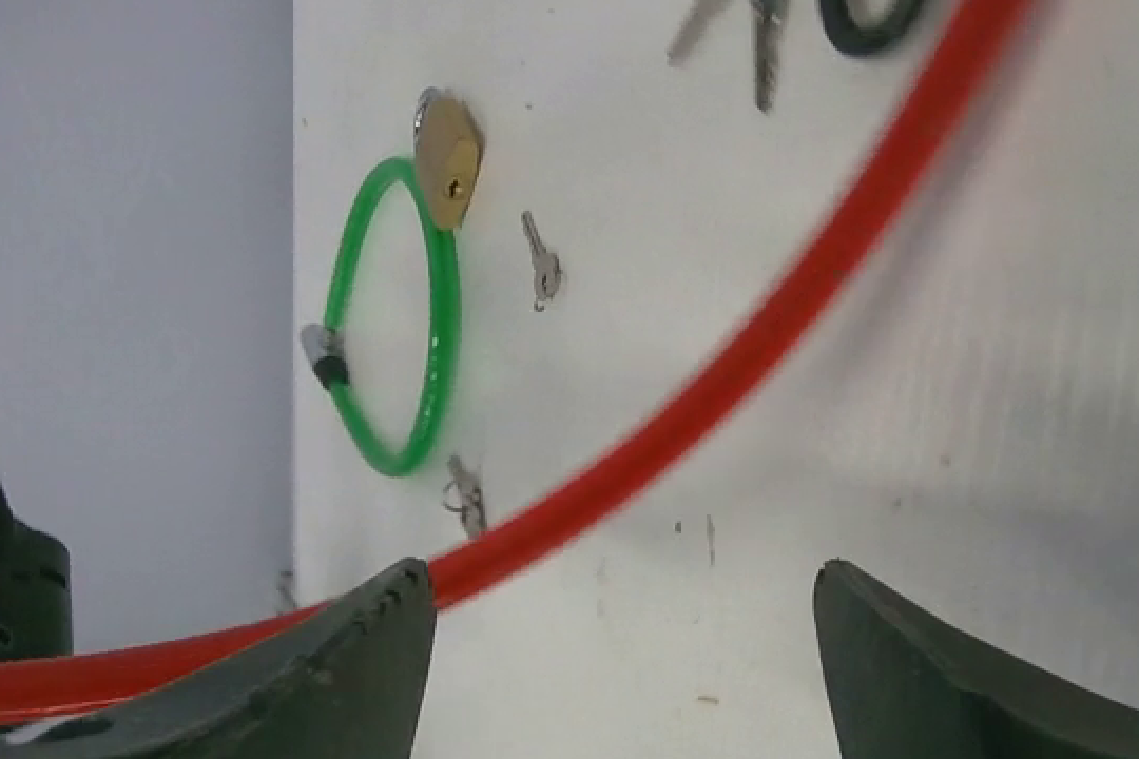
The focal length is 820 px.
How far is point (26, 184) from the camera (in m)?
0.68
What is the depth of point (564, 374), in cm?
32.2
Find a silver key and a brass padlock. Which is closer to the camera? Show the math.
Silver key: pixel (549, 273), depth ≈ 32.4 cm
Brass padlock: pixel (450, 146), depth ≈ 37.2 cm
Depths: 32.4 < 37.2
Answer: silver key
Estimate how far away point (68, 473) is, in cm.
73.7
